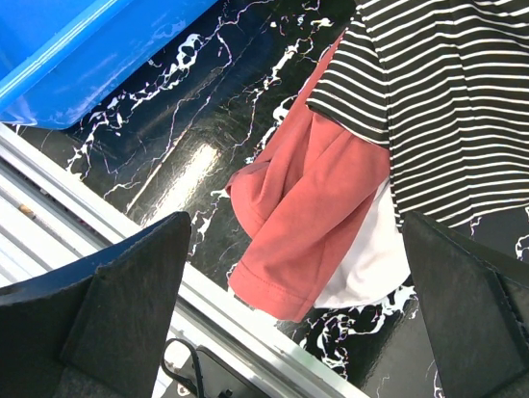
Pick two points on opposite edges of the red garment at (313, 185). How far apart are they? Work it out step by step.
True size ≈ 11.8 cm
Edge pixels: (263, 152), (363, 218)
Apparent size = sqrt((363 - 263)^2 + (218 - 152)^2) = 120 px
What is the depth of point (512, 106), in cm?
28.7
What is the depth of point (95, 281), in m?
0.081
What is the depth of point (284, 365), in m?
0.357
